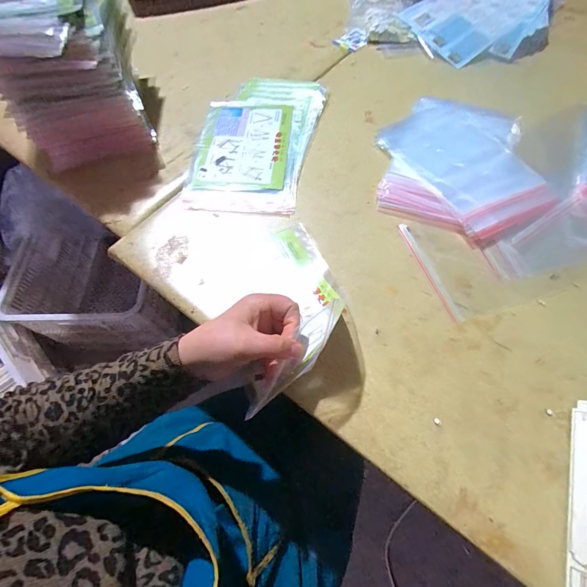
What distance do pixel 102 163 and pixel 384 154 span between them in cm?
45.8

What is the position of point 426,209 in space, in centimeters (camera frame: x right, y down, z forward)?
(19.3, -12.2, 46.7)

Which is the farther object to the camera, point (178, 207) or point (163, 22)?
point (163, 22)

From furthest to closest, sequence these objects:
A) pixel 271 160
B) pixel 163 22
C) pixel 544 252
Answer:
pixel 163 22 > pixel 271 160 > pixel 544 252

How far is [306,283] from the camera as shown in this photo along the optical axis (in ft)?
1.37

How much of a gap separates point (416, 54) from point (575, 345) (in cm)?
62.7

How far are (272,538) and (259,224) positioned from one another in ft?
1.35

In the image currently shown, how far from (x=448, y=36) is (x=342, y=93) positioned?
26.4cm

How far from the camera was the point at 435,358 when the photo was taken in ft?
1.23

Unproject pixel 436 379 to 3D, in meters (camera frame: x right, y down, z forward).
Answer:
(0.162, 0.098, 0.364)

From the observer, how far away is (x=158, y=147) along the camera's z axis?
54.9 centimetres

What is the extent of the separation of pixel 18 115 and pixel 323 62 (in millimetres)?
557

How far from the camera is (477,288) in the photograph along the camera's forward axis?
1.382ft

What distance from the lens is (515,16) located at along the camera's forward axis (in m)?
0.66

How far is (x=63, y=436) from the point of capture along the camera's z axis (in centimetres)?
32.0

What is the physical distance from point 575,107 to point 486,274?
411mm

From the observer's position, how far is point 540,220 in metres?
0.46

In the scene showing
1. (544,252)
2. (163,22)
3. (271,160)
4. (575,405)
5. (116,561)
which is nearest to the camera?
(116,561)

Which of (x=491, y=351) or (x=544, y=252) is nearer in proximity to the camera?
(x=491, y=351)

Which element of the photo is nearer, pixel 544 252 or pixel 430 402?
pixel 430 402

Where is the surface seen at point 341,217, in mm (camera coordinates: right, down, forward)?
(70, -112, 473)

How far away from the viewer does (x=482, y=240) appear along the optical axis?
17.44 inches

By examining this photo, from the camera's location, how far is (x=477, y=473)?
0.32 m
